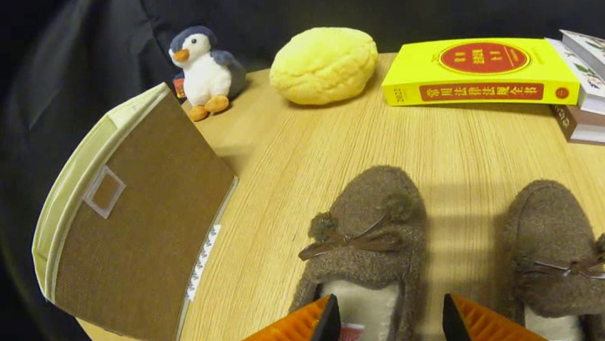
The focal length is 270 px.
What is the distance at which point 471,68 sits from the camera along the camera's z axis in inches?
11.67

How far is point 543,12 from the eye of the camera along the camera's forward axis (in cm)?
29.0

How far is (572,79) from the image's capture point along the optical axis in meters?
0.194

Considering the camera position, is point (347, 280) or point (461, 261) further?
point (461, 261)

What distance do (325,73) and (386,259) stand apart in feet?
1.016

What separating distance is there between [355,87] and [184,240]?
1.083 feet

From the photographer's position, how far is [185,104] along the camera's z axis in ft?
2.367

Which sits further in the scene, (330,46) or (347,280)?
(330,46)

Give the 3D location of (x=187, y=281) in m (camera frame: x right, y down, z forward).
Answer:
(-0.149, 0.140, 0.284)

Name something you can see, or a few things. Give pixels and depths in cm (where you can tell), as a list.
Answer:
- storage box [133, 231]
- plush penguin [204, 73]: 51.6 cm
- table [468, 154]: 26.2 cm
- yellow bun-shaped soft toy [325, 65]: 36.2 cm
- yellow book [481, 73]: 27.9 cm

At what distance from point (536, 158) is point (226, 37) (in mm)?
866

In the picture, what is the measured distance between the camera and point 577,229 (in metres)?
0.107

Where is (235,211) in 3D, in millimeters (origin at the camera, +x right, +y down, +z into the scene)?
(-88, 57, 342)

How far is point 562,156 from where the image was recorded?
0.205 meters

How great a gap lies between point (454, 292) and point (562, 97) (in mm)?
302

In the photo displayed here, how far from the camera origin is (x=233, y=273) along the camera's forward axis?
0.279m

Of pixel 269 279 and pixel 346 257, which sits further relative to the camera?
pixel 269 279

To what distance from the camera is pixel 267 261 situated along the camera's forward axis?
273 mm
